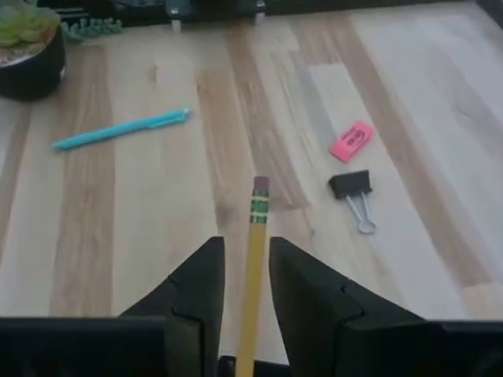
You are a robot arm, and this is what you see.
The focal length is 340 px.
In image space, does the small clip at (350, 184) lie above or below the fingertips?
above

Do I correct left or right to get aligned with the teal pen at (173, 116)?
left

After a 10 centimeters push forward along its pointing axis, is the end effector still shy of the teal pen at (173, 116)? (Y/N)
Y

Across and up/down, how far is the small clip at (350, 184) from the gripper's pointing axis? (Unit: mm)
right 108, then down 45

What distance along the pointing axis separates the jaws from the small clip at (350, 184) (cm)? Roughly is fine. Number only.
19

